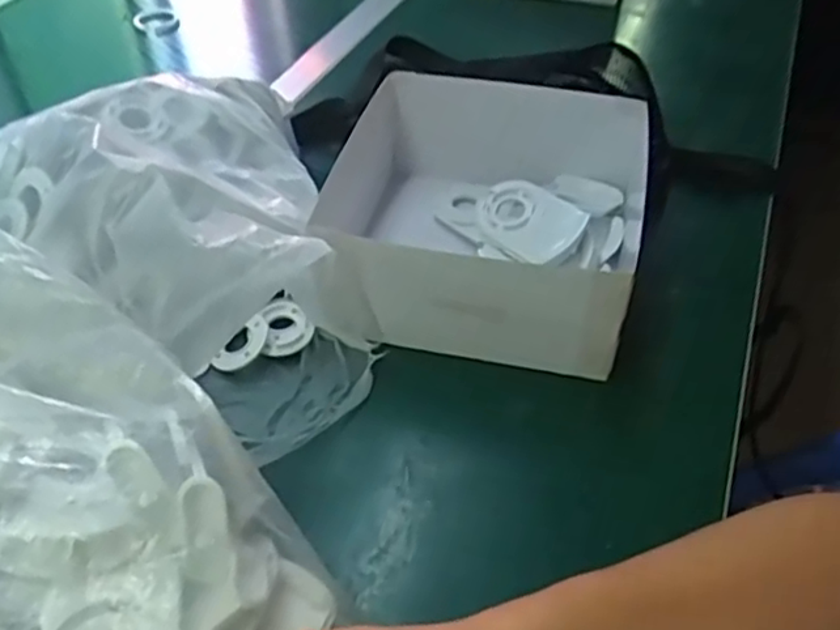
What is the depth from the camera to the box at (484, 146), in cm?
55.2
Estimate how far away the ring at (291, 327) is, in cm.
51.6
